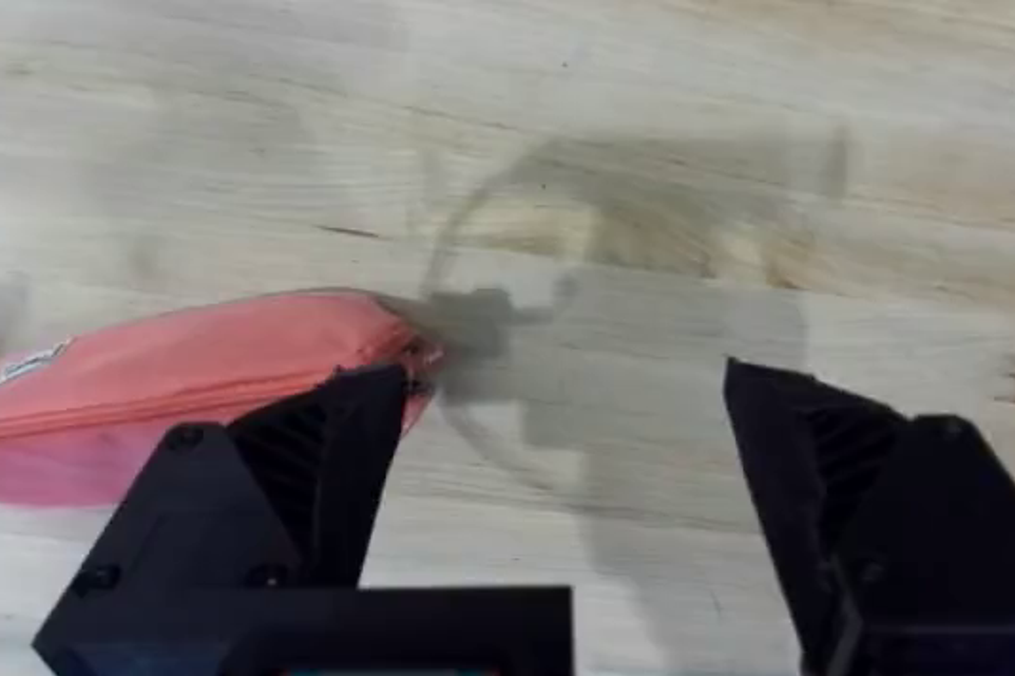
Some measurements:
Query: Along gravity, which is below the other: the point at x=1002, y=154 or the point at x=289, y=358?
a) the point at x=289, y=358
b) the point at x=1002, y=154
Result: b
